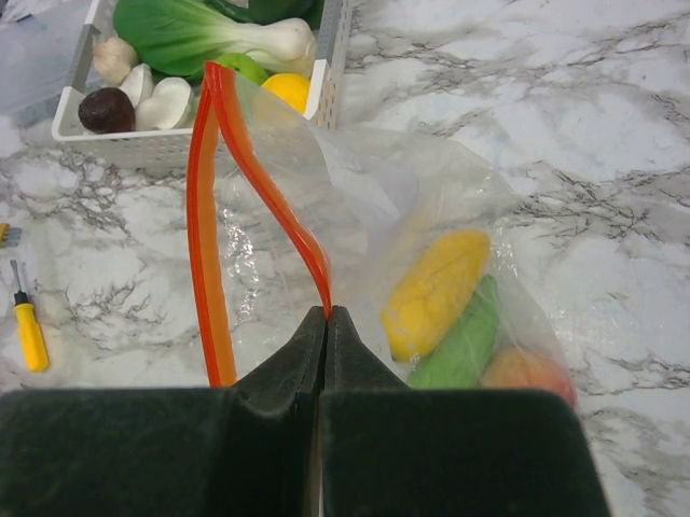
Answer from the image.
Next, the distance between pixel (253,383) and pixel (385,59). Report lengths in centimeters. ~43.3 cm
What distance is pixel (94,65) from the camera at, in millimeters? That's 458 mm.
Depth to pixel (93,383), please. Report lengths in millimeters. 438 mm or so.
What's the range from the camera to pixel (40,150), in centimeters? 55.7 cm.
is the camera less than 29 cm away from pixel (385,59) Nope.
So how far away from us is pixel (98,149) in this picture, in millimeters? Looks like 439 mm.
